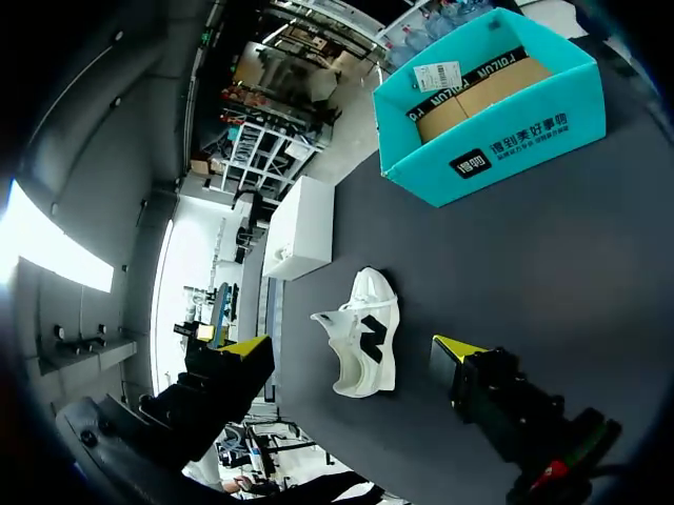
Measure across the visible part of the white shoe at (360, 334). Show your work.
Actual span ≈ 15.2 cm
Opposite edges: (329, 344), (398, 322)
Span in the image = √((398 - 329)² + (344 - 322)²) = 72 px
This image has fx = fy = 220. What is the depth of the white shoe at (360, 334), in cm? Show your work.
Distance = focal length × actual span / span in the image = 220 × 15.2 / 72 = 46.4 cm
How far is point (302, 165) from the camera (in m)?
3.907
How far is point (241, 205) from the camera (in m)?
3.434
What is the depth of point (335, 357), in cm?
61.6
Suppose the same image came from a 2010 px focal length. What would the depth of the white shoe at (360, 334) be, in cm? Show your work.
Distance = focal length × actual span / span in the image = 2010 × 15.2 / 72 = 424.3 cm
